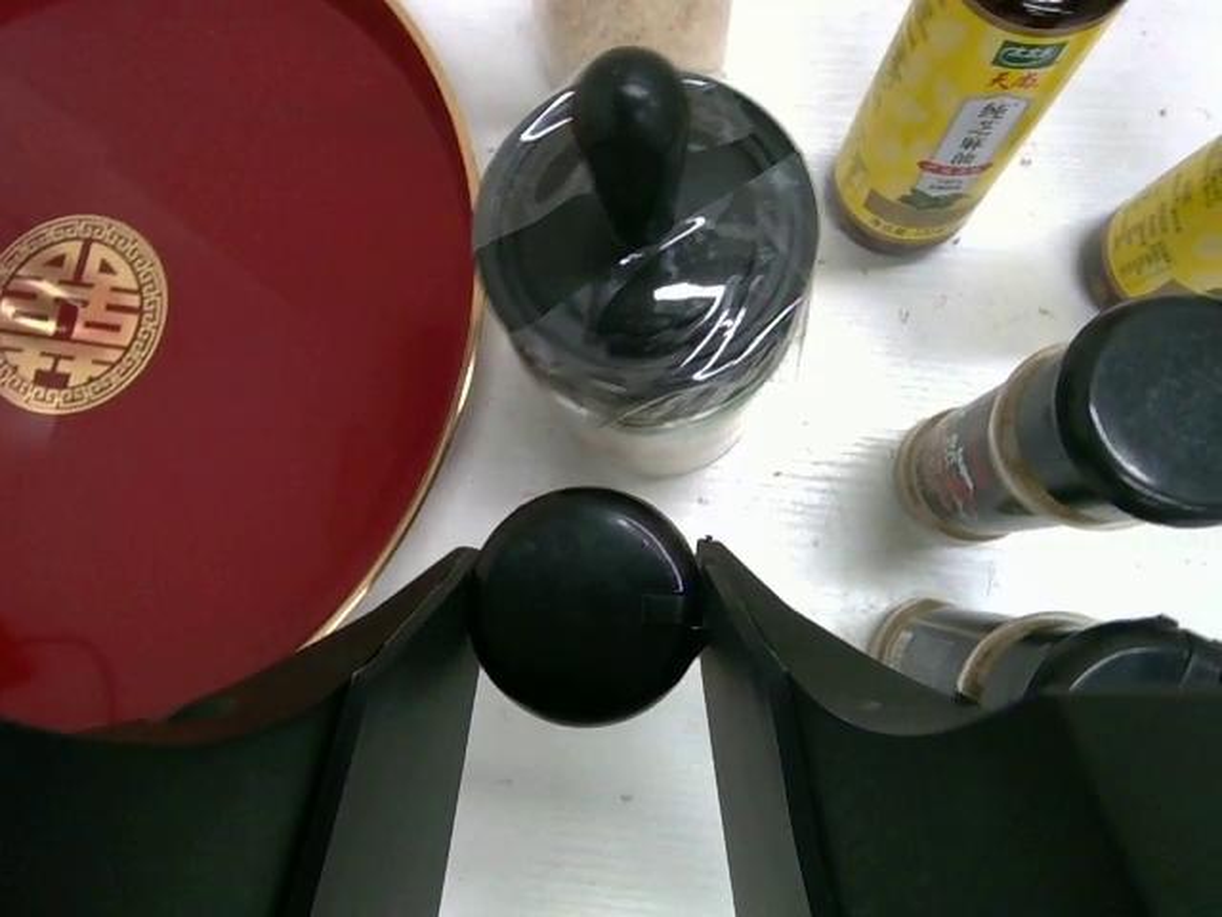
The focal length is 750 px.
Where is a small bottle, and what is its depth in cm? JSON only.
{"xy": [587, 604], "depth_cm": 12.6}
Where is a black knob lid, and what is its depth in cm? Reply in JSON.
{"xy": [646, 249], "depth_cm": 12.6}
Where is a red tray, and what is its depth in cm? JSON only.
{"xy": [191, 383], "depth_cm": 24.8}
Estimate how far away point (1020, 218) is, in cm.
23.8
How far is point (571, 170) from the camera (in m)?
0.130
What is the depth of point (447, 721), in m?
0.115
